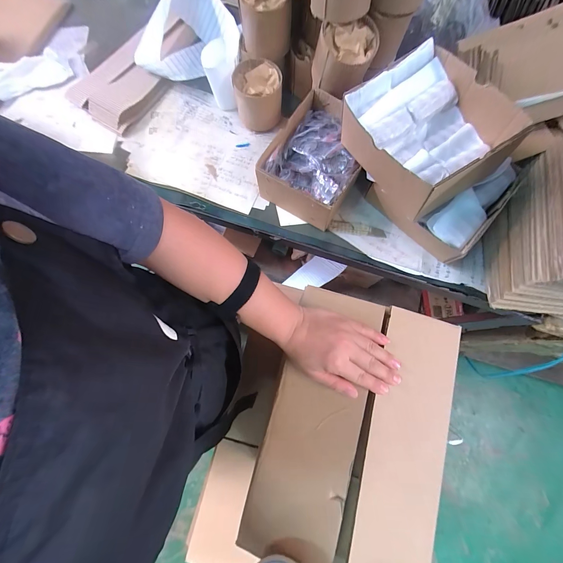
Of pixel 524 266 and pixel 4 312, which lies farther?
pixel 524 266

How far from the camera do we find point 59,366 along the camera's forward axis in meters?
0.125

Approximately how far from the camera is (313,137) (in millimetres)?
486

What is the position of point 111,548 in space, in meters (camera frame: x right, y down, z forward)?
(-0.100, 0.157, 0.160)

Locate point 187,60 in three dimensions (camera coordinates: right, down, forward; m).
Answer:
(-0.212, -0.501, 0.617)

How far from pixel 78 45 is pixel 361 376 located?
0.946 meters

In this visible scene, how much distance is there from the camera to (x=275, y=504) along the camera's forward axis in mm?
339

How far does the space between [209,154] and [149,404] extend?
1.711 ft

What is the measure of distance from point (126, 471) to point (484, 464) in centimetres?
145.4

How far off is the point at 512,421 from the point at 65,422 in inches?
60.36

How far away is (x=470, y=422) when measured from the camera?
1.143m

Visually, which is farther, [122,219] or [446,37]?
[446,37]

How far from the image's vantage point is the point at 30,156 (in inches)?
7.33

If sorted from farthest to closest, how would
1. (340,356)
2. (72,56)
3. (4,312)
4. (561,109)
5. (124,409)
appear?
(72,56) → (561,109) → (340,356) → (124,409) → (4,312)

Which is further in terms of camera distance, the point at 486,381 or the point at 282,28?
the point at 486,381

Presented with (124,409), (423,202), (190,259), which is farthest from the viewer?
(423,202)

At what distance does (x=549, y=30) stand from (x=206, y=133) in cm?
58.0

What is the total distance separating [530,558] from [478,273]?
1328 mm

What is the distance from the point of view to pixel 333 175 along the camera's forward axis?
1.570 ft

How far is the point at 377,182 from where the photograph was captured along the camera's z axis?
441 millimetres

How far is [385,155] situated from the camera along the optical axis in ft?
1.181

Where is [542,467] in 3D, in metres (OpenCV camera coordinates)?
(1.057, 0.755, 1.104)

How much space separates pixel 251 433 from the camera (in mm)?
579
